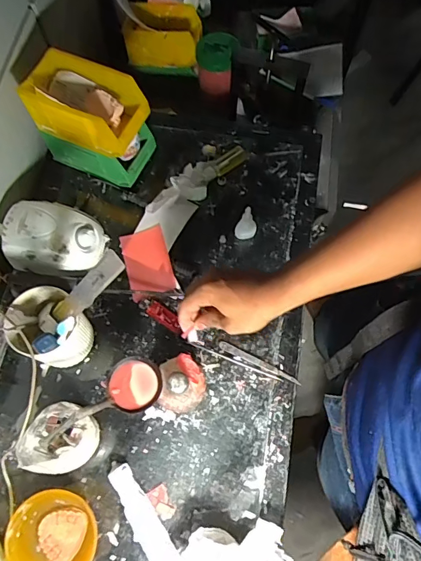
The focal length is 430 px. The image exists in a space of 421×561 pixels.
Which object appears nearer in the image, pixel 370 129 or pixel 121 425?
pixel 121 425

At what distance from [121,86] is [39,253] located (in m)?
0.28

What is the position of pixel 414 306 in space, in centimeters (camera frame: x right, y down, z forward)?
(19.7, 2.5, 41.3)

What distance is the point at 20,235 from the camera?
64.8 cm

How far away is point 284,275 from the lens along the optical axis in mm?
480

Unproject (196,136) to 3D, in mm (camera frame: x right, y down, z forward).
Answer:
(-27, -266, 787)

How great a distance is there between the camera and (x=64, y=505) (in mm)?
561

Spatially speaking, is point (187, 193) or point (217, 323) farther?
point (187, 193)

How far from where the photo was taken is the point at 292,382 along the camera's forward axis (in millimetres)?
646

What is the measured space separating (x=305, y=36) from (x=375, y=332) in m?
0.81

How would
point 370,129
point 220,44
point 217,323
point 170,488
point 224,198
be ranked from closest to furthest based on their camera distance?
point 217,323 → point 170,488 → point 224,198 → point 220,44 → point 370,129

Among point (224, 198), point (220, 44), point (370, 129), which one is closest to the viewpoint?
point (224, 198)

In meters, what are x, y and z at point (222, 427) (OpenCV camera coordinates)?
(0.018, 0.214, 0.623)

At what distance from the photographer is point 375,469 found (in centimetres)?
39.5

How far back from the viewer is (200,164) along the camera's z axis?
753 mm

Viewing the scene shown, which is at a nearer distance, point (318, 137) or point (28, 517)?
point (28, 517)

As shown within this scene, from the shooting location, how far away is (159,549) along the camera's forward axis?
55.7cm

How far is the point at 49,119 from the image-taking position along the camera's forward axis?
2.217ft

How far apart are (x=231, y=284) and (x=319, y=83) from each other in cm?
67.3

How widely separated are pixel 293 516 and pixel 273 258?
0.86m

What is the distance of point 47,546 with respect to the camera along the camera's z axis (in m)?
0.54

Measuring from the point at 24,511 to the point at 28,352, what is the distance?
0.20 m

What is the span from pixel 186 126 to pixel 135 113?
0.14 meters
